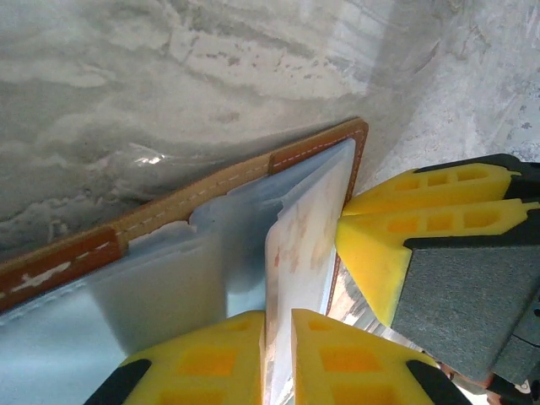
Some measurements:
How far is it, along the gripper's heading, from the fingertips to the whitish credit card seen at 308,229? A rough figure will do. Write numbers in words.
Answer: Twenty-two millimetres.
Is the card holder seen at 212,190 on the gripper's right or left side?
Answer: Left.
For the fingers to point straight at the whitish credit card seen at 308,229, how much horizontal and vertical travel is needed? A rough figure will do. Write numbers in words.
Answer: Nine millimetres right / nineteen millimetres up.
